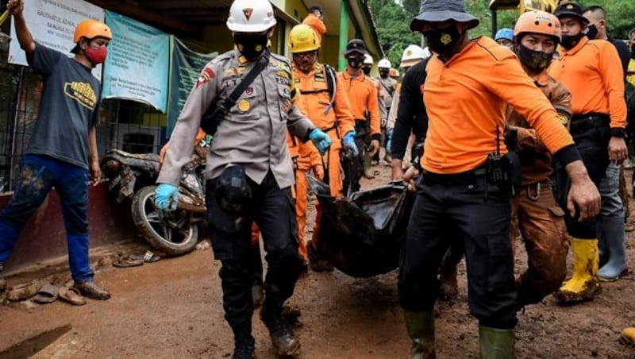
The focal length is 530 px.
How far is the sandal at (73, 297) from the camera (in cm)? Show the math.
Edge pixels: (58, 291), (86, 302)
Actual size ≈ 24.3 cm
Size in pixels = sqrt((86 - 58)^2 + (302 - 291)^2) = 30 px
Distance from the camera = focal length * actual size / size in pixels = 530 * 24.3 / 30 = 429.3 cm
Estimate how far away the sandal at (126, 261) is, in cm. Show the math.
Edge pixels: (112, 263), (144, 260)
Actual size ≈ 32.3 cm
Size in pixels = sqrt((144 - 112)^2 + (263 - 260)^2) = 32 px
Distance from the camera = focal length * actual size / size in pixels = 530 * 32.3 / 32 = 535.0 cm
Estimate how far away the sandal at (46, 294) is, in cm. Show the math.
Edge pixels: (32, 297), (57, 297)
Actual size ≈ 20.3 cm
Size in pixels = 57 - 32 = 25 px
Distance from the camera = focal length * actual size / size in pixels = 530 * 20.3 / 25 = 430.4 cm
